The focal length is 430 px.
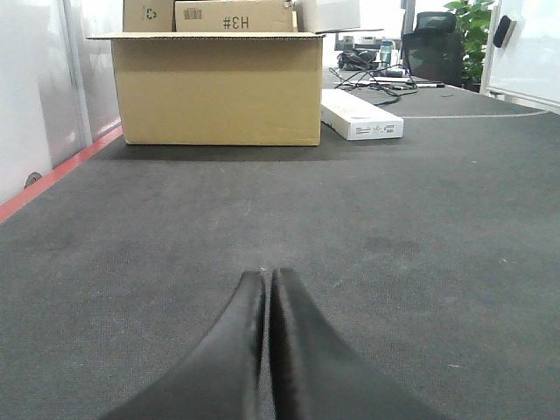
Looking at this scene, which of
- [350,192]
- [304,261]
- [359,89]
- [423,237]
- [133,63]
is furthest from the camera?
[359,89]

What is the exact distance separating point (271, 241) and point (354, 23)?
511 mm

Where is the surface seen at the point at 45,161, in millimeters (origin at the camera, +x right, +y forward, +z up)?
(-440, 860, 58)

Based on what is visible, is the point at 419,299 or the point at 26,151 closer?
the point at 419,299

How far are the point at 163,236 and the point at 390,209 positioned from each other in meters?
0.327

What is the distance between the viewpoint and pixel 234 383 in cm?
6.7

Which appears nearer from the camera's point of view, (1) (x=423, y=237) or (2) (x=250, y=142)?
(1) (x=423, y=237)

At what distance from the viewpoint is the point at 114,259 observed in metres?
0.507

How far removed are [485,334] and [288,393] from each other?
36.1cm

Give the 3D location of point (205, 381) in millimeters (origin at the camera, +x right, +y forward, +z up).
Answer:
(-10, 67, -29)

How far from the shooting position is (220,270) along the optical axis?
1.575 feet

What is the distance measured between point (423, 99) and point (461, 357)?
141.7 centimetres

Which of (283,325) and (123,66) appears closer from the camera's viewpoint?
(283,325)

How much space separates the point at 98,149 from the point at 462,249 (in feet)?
2.616

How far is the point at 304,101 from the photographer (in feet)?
3.115

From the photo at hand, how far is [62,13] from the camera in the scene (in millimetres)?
955

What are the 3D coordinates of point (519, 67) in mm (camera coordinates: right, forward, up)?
(882, 1541, 434)

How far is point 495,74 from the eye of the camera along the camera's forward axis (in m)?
1.684

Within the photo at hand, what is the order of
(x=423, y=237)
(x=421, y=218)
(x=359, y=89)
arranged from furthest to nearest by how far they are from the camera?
1. (x=359, y=89)
2. (x=421, y=218)
3. (x=423, y=237)

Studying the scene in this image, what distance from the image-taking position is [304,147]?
0.984 meters

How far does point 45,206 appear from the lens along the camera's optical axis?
0.664 m

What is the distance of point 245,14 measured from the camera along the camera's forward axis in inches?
36.14

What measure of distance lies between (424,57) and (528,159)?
2611 mm
